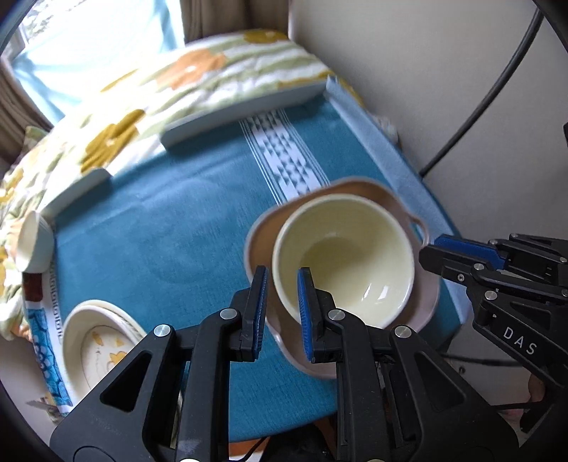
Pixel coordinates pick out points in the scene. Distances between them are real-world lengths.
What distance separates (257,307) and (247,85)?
827 millimetres

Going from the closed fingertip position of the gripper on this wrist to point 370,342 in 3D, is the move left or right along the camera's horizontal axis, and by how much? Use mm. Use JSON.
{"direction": "right", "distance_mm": 32}

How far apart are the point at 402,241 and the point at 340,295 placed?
6.8 centimetres

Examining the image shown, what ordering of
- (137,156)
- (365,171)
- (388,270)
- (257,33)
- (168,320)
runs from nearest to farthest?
(388,270) < (168,320) < (365,171) < (137,156) < (257,33)

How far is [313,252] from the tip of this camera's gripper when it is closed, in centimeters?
4.7

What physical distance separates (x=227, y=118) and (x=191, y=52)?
88.8 cm

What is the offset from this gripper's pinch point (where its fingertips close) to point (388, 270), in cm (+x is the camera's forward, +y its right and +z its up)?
(2.9, 8.4, -0.6)

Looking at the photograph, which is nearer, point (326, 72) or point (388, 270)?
point (388, 270)

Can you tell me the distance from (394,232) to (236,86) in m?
0.786

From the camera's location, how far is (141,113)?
639mm

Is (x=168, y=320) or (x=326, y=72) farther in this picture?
(x=326, y=72)

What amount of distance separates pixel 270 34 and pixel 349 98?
992 millimetres

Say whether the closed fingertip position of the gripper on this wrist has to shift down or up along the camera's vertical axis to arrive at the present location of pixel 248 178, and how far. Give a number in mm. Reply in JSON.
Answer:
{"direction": "up", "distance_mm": 91}

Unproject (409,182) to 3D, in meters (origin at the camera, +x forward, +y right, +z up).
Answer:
(0.250, 0.162, 0.048)

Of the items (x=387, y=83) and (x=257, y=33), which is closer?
(x=387, y=83)

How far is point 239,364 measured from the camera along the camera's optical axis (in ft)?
0.684

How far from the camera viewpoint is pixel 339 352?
0.212ft

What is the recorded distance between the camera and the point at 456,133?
0.406 m

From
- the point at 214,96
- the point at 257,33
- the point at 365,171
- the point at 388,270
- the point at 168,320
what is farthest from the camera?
the point at 257,33

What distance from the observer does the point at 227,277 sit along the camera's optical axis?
0.831 feet

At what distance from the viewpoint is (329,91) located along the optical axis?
0.328m

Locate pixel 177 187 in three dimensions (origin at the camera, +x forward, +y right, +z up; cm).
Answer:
(29.3, -15.7, 4.7)

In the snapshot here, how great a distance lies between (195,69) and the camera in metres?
0.729

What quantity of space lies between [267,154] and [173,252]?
0.191 m

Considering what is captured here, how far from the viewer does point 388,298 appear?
0.491 feet

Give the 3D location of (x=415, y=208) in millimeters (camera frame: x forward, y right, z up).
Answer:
(250, 171, 14)

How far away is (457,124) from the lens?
40.9 cm
